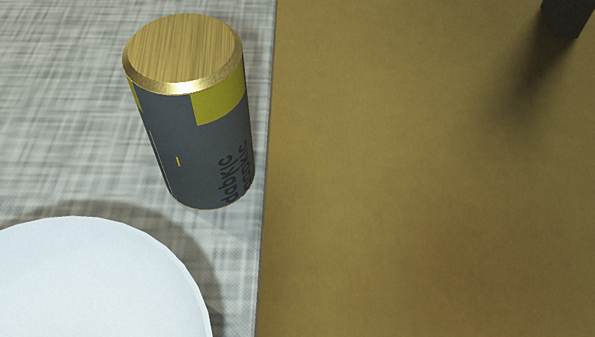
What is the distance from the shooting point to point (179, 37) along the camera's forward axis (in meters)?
0.274

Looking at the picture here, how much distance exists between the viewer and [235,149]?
30.9 centimetres

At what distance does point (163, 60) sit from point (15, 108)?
216 millimetres

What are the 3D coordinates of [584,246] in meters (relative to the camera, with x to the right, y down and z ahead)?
(0.716, 0.196, 1.229)

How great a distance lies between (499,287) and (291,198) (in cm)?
55.4

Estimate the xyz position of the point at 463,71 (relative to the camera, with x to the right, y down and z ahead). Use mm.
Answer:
(542, -317, 1606)

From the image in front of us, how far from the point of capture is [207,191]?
1.070 feet

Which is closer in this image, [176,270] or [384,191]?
[176,270]

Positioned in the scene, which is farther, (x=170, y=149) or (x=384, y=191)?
(x=384, y=191)

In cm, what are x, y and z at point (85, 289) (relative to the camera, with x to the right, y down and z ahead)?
(-13.0, 7.4, 30.2)

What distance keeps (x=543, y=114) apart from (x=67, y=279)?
4.936ft

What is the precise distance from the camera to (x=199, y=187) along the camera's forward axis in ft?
1.057

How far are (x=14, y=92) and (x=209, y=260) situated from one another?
23.9 centimetres

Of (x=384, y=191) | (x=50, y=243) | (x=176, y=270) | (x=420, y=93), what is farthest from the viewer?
(x=420, y=93)

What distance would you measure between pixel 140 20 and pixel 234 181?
23.8 centimetres

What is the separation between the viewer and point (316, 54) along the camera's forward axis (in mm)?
1649

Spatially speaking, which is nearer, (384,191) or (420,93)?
(384,191)

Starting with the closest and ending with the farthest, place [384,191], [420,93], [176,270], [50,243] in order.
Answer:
[176,270] < [50,243] < [384,191] < [420,93]

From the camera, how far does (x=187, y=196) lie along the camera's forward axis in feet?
1.093

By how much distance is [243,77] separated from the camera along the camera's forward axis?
281 millimetres

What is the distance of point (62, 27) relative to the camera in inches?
18.46

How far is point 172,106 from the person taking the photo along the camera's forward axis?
26.1 centimetres

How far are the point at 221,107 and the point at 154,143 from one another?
5.7 cm
